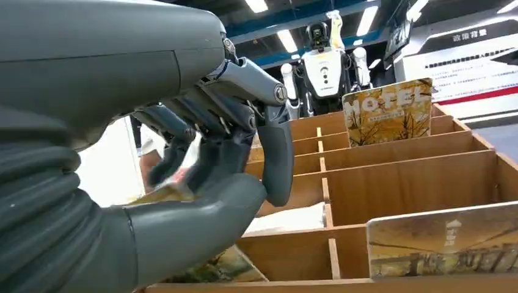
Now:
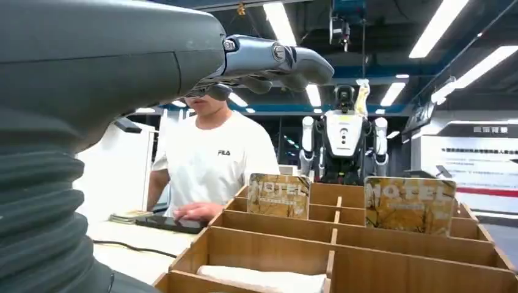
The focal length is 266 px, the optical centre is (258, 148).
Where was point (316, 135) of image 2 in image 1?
[297, 81]
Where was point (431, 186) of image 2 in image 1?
[408, 89]
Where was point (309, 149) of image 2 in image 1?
[294, 96]
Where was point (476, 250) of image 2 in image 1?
[456, 141]
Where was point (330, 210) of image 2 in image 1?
[313, 143]
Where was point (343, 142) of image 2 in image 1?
[326, 82]
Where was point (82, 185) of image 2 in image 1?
hidden
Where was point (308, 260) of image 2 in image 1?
[302, 194]
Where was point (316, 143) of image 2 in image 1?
[300, 90]
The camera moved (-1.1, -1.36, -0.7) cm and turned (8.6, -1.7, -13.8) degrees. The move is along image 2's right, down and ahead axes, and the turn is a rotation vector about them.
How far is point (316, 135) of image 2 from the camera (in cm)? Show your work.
Same point in image 1: (297, 81)
Lens distortion: small
Corrected for the turn = (297, 81) rotated by (-8.6, 1.7, 13.8) degrees = (314, 133)
Disparity in x = 314 - 316 = -2 px, too small to triangulate
Estimated depth ≈ 216.3 cm
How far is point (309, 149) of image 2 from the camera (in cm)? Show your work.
Same point in image 1: (294, 96)
Lens distortion: small
Corrected for the turn = (294, 96) rotated by (-8.6, 1.7, 13.8) degrees = (308, 147)
Disparity in y = 147 - 149 = -2 px, too small to triangulate
Estimated depth ≈ 212.0 cm
